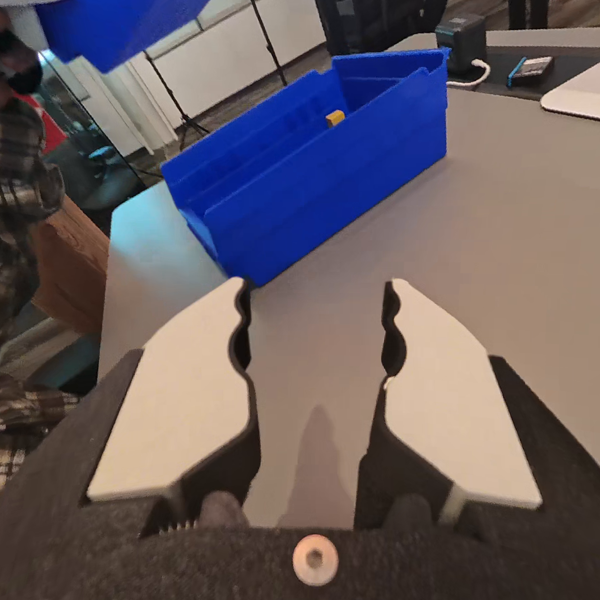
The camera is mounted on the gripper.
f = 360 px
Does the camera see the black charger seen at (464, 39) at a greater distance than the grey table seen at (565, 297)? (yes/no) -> Yes
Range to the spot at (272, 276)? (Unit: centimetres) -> Relative to the camera, the spot at (272, 276) sits at a depth of 37.9 centimetres.
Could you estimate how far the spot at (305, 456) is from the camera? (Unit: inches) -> The range from the camera to the spot at (305, 456) is 9.2 inches.
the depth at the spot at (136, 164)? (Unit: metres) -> The spot at (136, 164) appears at a camera distance of 4.277 metres.
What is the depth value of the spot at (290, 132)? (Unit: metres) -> Seen from the camera, the spot at (290, 132) lies at a depth of 0.513 metres.
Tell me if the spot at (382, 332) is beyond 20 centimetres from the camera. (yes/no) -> Yes
